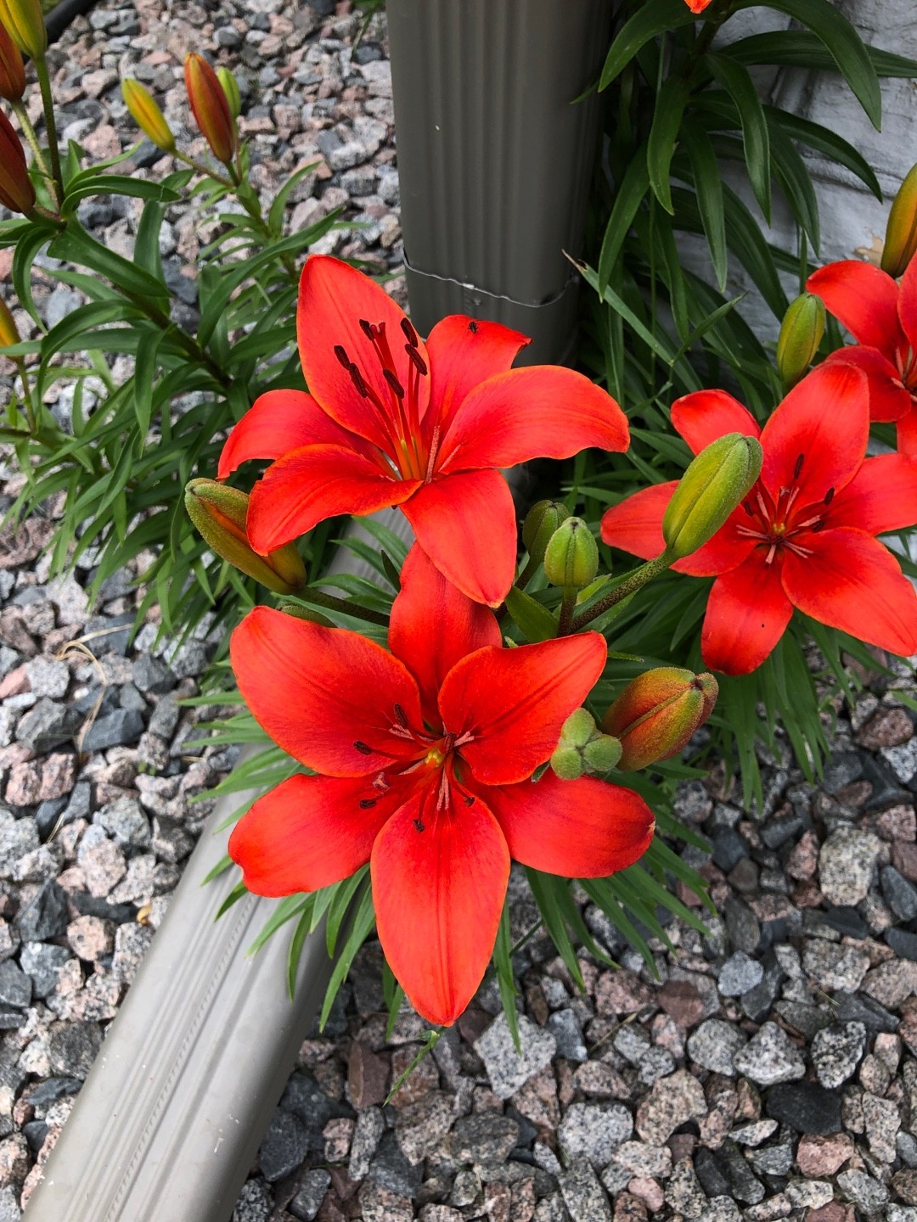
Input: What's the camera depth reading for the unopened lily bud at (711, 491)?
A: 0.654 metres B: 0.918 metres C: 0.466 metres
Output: C: 0.466 metres
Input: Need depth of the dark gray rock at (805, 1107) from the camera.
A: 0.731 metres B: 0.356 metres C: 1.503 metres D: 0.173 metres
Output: A: 0.731 metres
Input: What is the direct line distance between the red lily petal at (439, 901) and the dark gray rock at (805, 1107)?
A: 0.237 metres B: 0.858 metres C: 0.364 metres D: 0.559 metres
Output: C: 0.364 metres
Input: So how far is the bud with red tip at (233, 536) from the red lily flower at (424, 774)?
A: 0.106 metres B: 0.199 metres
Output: A: 0.106 metres
